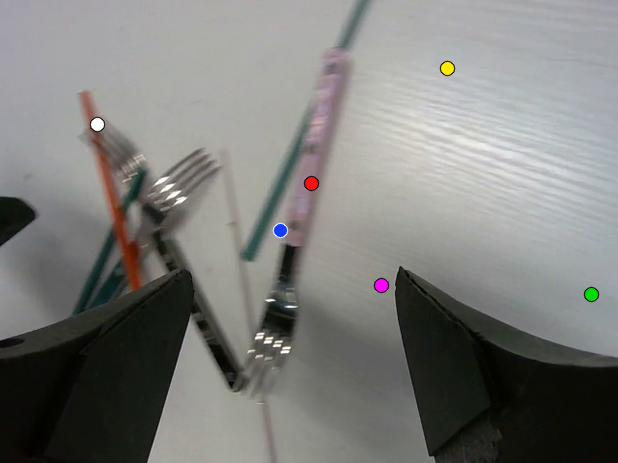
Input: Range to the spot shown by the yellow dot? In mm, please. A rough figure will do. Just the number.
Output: 201
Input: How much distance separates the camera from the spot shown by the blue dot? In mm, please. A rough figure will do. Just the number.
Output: 242
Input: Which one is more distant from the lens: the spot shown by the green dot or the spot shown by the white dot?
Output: spot shown by the white dot
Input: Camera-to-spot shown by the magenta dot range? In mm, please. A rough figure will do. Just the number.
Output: 221
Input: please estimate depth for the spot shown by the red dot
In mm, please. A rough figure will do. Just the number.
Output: 220
